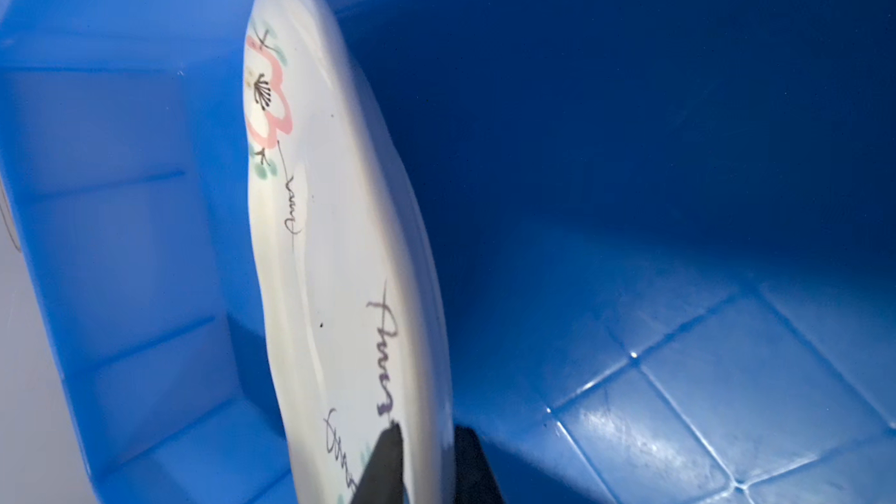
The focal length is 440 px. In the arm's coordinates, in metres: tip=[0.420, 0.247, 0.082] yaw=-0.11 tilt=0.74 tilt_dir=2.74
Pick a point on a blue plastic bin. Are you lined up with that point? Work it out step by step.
Blue plastic bin: pixel (696, 48)
Spot straight below the gripper: (547, 330)
Error right in the picture ~ 0.029 m
Error up in the picture ~ 0.080 m
Picture right, in the arm's axes = (cos(yaw), sin(yaw)) = (cos(-0.11), sin(-0.11)) = (0.994, -0.110)
Picture up, in the arm's axes = (-sin(yaw), cos(yaw)) = (0.110, 0.994)
Move = error right * picture right + error up * picture up = 0.029 * (0.994, -0.110) + 0.080 * (0.110, 0.994) = (0.038, 0.076) m
Target = tip + move = (0.420, 0.247) + (0.038, 0.076) = (0.458, 0.323) m
Distance to move = sqrt(0.038**2 + 0.076**2) = 0.085 m
Lined up (within 0.02 m)? 0.085 >= 0.02, so no
